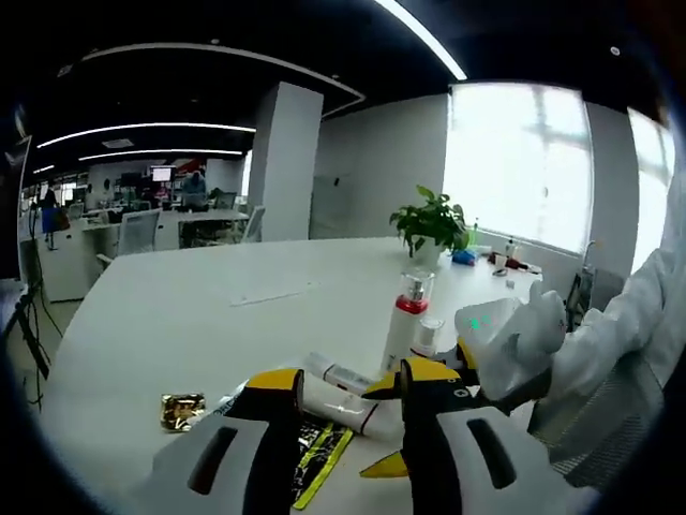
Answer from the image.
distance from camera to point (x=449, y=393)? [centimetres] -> 7.2 centimetres
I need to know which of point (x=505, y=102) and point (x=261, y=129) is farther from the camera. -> point (x=261, y=129)
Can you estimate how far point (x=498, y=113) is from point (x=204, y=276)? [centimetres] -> 298.7 centimetres
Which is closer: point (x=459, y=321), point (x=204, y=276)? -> point (x=459, y=321)
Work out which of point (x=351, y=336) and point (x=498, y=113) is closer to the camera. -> point (x=351, y=336)
